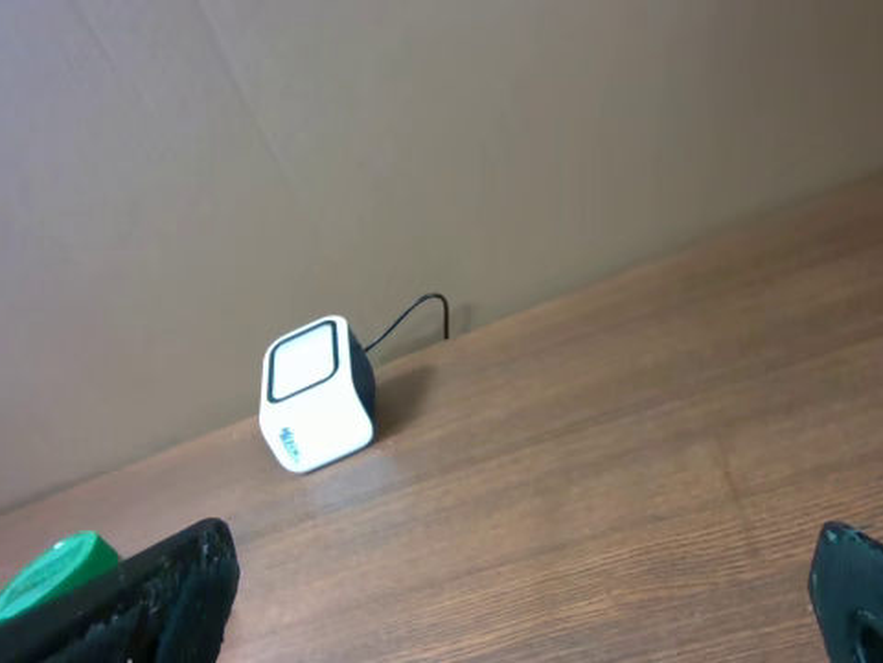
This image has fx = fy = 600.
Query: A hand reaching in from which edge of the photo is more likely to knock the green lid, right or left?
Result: left
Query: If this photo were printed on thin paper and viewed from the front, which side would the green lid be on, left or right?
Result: left
